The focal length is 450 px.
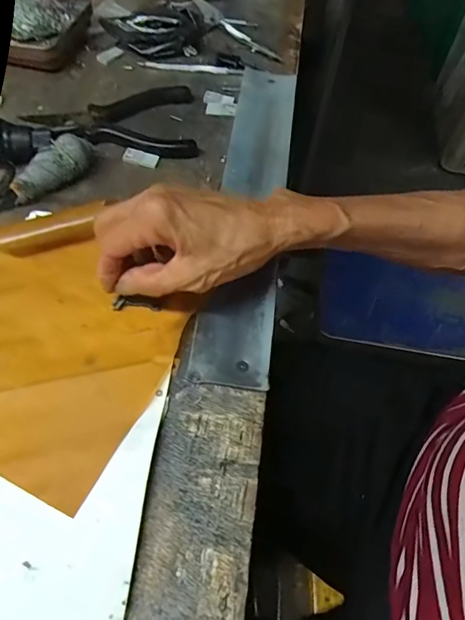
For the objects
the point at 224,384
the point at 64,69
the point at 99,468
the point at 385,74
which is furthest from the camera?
the point at 385,74

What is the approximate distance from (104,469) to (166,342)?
0.08 meters

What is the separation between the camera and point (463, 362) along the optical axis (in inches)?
35.14

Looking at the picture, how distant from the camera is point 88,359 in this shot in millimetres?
285

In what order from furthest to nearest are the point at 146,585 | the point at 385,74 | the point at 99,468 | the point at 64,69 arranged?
the point at 385,74, the point at 64,69, the point at 99,468, the point at 146,585

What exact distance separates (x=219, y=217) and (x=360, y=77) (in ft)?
4.78

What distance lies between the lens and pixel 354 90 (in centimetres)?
150.6

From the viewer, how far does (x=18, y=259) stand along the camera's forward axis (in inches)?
12.63

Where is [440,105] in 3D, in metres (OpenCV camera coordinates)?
(0.665, -0.653, 1.440)

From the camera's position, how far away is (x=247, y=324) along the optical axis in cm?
29.8

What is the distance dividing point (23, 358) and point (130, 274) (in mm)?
87

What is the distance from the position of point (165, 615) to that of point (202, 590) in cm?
2.0

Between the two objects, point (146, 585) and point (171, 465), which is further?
point (171, 465)

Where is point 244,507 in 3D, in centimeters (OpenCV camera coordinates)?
(0.6, 10.7, 24.5)

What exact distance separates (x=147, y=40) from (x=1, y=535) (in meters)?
0.47

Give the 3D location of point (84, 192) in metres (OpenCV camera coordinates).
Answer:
(-0.122, -0.096, 0.371)

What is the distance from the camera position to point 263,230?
0.25 metres

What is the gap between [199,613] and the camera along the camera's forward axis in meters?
0.22

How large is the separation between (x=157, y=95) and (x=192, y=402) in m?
0.31

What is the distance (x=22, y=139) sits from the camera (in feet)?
1.22

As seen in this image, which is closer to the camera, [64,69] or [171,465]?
[171,465]

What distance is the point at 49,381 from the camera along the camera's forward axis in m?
0.28

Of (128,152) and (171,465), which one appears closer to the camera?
(171,465)
